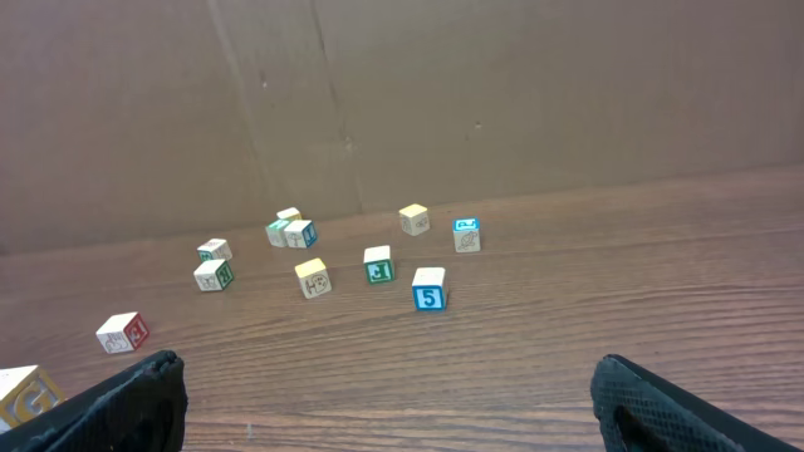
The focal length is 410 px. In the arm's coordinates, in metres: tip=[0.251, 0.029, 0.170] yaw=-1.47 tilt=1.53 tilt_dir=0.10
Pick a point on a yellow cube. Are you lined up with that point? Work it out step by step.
Yellow cube: pixel (32, 394)
Going straight down, the gripper lands: below the picture
Offset right in the picture ≈ -0.220 m
Offset up in the picture ≈ 0.090 m
Picture right, in the arm's axes = (cos(yaw), sin(yaw)) = (cos(-1.47), sin(-1.47)) = (0.101, -0.995)
Picture up, in the arm's axes = (-sin(yaw), cos(yaw)) = (0.995, 0.101)
Move = offset right × picture right + offset up × picture up = -0.220 × (0.101, -0.995) + 0.090 × (0.995, 0.101) = (0.067, 0.228) m
Target = tip + move = (0.251, 0.029) + (0.067, 0.228) = (0.318, 0.257) m
Length of the move = √(0.067² + 0.228²) = 0.238 m
Lined up (within 0.02 m)? 0.238 ≥ 0.02, so no
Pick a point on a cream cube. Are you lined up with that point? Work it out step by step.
Cream cube: pixel (310, 270)
Going straight down, the gripper lands: below the picture
Offset right in the picture ≈ -0.128 m
Offset up in the picture ≈ 0.314 m
Picture right, in the arm's axes = (cos(yaw), sin(yaw)) = (cos(-1.47), sin(-1.47)) = (0.101, -0.995)
Picture up, in the arm's axes = (-sin(yaw), cos(yaw)) = (0.995, 0.101)
Move = offset right × picture right + offset up × picture up = -0.128 × (0.101, -0.995) + 0.314 × (0.995, 0.101) = (0.300, 0.159) m
Target = tip + move = (0.251, 0.029) + (0.300, 0.159) = (0.551, 0.188) m
Length of the move = √(0.300² + 0.159²) = 0.340 m
Lined up (within 0.02 m)? 0.340 ≥ 0.02, so no
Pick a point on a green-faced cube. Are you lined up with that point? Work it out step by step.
Green-faced cube: pixel (378, 263)
Going straight down, the gripper lands: below the picture
Offset right in the picture ≈ -0.051 m
Offset up in the picture ≈ 0.317 m
Picture right, in the arm's axes = (cos(yaw), sin(yaw)) = (cos(-1.47), sin(-1.47)) = (0.101, -0.995)
Picture up, in the arm's axes = (-sin(yaw), cos(yaw)) = (0.995, 0.101)
Move = offset right × picture right + offset up × picture up = -0.051 × (0.101, -0.995) + 0.317 × (0.995, 0.101) = (0.310, 0.083) m
Target = tip + move = (0.251, 0.029) + (0.310, 0.083) = (0.561, 0.112) m
Length of the move = √(0.310² + 0.083²) = 0.321 m
Lined up (within 0.02 m)? 0.321 ≥ 0.02, so no
